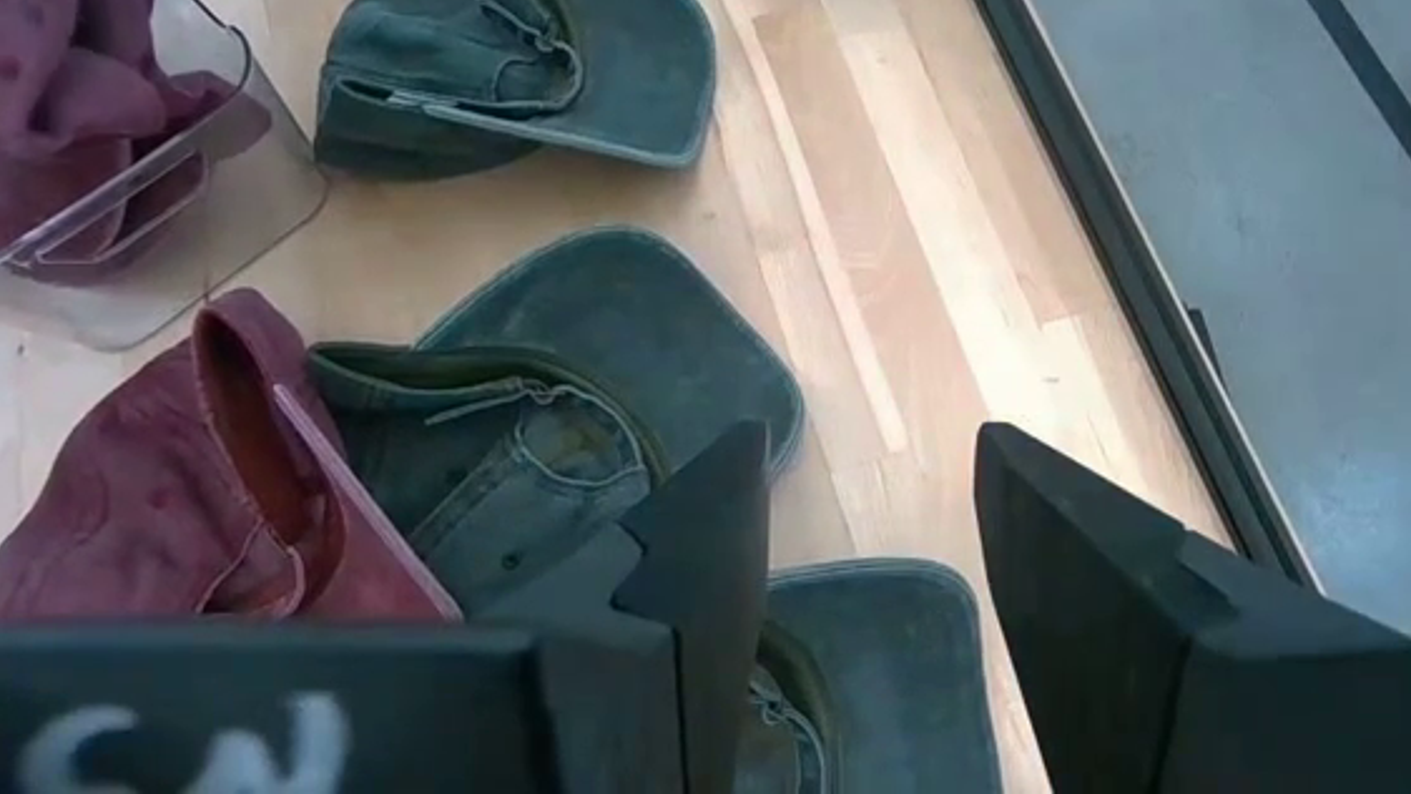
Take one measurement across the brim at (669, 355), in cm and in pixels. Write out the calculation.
Real size ≈ 16.5 cm
Edge pixels: (499, 274), (803, 419)
Apparent size = √((803 − 499)² + (419 − 274)²) = 337 px
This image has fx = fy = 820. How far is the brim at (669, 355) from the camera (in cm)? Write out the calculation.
Depth = focal length × real size ÷ apparent size = 820 × 16.5 ÷ 337 = 40.1 cm
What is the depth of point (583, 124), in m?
0.46
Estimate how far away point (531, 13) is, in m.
0.48
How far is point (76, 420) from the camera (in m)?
0.40
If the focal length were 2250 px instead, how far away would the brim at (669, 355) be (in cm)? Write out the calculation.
Depth = focal length × real size ÷ apparent size = 2250 × 16.5 ÷ 337 = 110.2 cm
